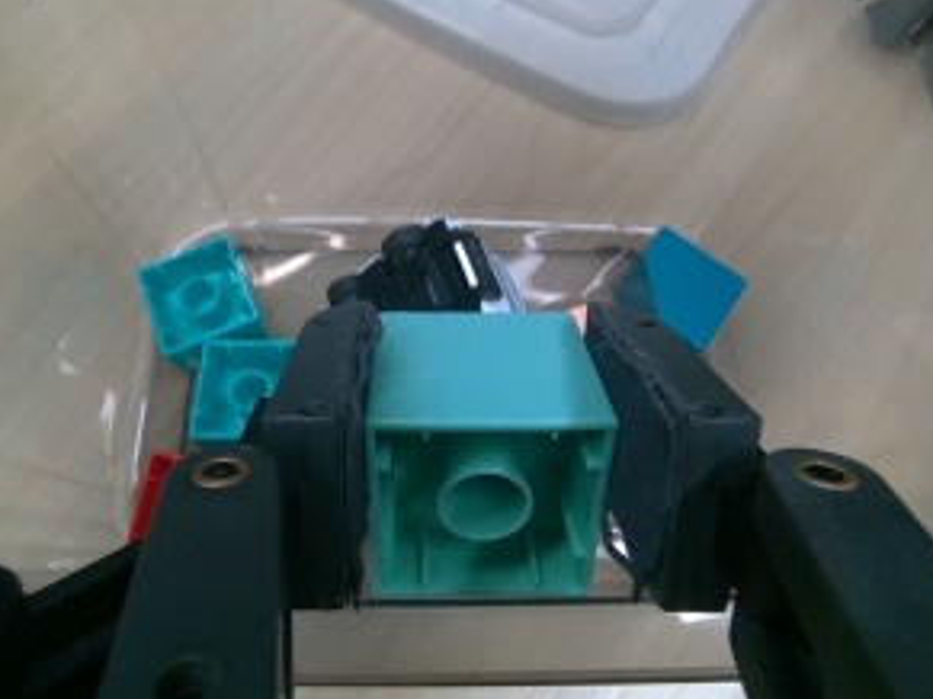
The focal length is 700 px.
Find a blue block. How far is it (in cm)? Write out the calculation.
Location: (687, 286)
Edge pixels: (642, 263), (724, 320)
Apparent size = sqrt((724 - 642)^2 + (320 - 263)^2) = 100 px
Physical size ≈ 3.0 cm
Depth = focal length * physical size / apparent size = 700 * 3.0 / 100 = 21.0 cm
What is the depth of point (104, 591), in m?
0.07
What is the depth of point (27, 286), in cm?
25.2
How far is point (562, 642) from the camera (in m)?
0.21
